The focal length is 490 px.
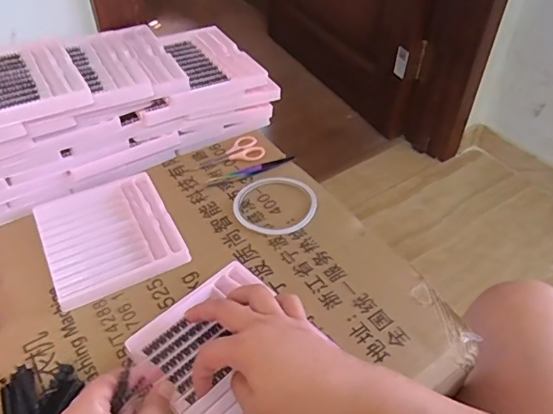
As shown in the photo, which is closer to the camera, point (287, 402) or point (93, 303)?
point (287, 402)

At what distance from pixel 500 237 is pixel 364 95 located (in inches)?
25.76

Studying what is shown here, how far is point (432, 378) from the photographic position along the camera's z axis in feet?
1.43

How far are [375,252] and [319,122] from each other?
1.18 meters

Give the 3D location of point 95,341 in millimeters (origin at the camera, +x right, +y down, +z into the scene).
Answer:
(-167, 124, 456)

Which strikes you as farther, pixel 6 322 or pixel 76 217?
pixel 76 217

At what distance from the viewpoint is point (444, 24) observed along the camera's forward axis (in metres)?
1.29

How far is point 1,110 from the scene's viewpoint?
47.4cm

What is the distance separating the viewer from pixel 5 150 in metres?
0.50

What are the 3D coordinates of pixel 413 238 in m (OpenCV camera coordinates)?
(0.365, 0.084, 1.316)

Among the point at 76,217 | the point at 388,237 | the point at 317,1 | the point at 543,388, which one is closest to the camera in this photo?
the point at 543,388

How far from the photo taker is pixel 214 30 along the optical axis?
691mm

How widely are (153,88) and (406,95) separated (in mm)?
1076

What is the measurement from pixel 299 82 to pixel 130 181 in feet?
4.34

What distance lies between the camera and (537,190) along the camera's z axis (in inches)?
54.64

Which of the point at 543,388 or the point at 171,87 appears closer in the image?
the point at 543,388

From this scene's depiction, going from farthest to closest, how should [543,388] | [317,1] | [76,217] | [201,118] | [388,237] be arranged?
[317,1] > [388,237] > [201,118] > [76,217] > [543,388]

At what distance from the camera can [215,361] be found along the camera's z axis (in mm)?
389

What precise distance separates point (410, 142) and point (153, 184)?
1.14 m

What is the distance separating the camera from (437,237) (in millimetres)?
1294

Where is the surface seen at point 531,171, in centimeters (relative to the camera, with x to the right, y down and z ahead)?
(72.9, -10.0, 141.5)

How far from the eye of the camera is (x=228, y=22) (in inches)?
90.51

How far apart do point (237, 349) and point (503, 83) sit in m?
1.30
